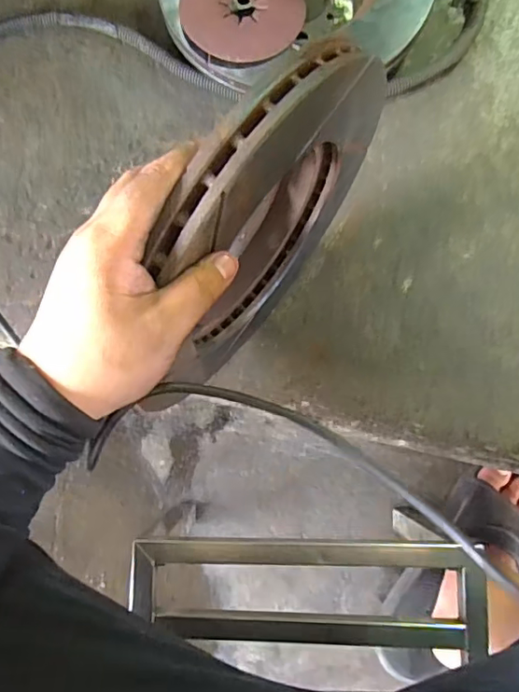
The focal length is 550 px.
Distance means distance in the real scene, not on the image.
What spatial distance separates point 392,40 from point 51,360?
0.423 meters

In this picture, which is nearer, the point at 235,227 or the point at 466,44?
the point at 235,227

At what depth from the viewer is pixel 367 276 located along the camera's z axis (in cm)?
49.1

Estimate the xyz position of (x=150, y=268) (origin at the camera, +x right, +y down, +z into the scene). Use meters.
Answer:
(-0.049, -0.035, 0.244)

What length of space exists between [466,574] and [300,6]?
515mm

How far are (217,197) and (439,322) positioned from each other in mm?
311

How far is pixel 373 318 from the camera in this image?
0.486 meters

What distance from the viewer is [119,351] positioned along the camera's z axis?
22.4 centimetres

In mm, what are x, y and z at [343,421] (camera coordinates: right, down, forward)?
(74, 66, 486)

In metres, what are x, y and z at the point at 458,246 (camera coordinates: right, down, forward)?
(0.180, -0.090, 0.494)

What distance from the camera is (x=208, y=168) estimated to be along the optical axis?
0.769ft

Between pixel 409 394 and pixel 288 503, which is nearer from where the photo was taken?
pixel 409 394

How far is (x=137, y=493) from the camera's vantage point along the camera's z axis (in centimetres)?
69.6

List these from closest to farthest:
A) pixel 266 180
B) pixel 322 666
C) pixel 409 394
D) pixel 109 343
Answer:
pixel 109 343 → pixel 266 180 → pixel 409 394 → pixel 322 666

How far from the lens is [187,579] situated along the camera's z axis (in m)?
0.681

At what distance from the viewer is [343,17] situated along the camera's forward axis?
51.7cm

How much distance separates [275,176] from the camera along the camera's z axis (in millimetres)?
269

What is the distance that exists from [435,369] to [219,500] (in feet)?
1.131

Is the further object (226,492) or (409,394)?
(226,492)

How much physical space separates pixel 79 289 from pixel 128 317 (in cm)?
2.4

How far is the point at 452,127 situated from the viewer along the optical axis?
0.506 m

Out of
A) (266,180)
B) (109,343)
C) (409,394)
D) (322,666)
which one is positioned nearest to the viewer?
(109,343)
